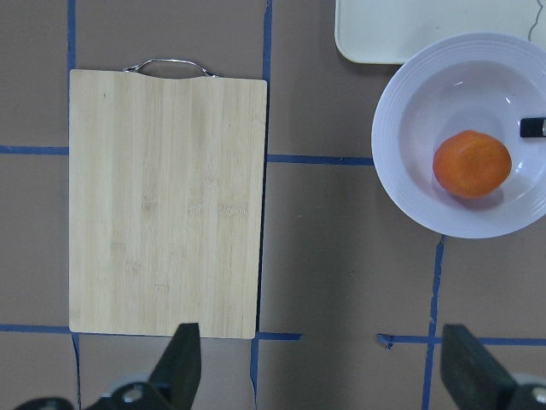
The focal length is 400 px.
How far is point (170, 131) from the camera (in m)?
0.494
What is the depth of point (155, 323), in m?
0.518
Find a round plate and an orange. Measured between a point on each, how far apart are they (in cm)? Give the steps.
Round plate: at (480, 81), depth ≈ 43.8 cm
Orange: at (473, 161), depth ≈ 40.8 cm
Offset in the image plane ≈ 9.6 cm
Depth offset = 43.8 - 40.8 = 3.0 cm
Total distance = √(offset in the image plane² + depth offset²) = √(9.6² + 3.0²) = 10.1 cm
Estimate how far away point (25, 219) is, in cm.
50.9
